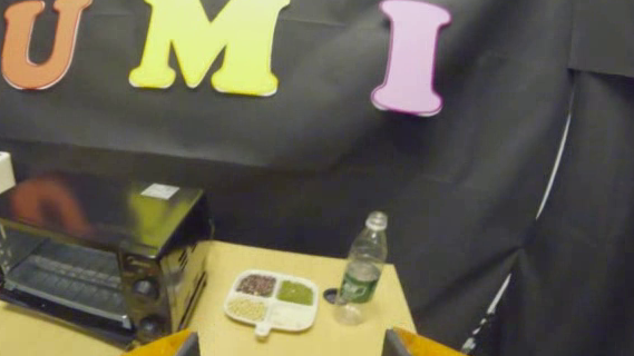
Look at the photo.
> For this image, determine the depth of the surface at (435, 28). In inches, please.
About 26.8 inches.
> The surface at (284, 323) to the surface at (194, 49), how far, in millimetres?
About 642 millimetres.
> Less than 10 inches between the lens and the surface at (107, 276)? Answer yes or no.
No.
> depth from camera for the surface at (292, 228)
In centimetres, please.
About 82.5 centimetres.
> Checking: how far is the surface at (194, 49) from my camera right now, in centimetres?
About 70.0 centimetres.
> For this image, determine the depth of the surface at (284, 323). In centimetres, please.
About 51.2 centimetres.
